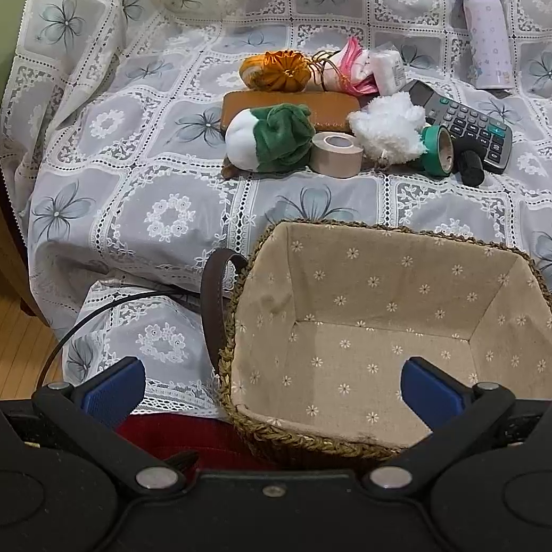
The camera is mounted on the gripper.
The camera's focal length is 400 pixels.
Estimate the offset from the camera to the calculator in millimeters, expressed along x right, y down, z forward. (220, -170, 407)
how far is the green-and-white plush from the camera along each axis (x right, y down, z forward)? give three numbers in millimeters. (-6, -110, 319)
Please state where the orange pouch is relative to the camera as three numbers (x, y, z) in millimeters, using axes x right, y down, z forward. (-2, -215, 397)
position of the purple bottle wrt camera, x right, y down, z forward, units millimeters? (308, -339, 449)
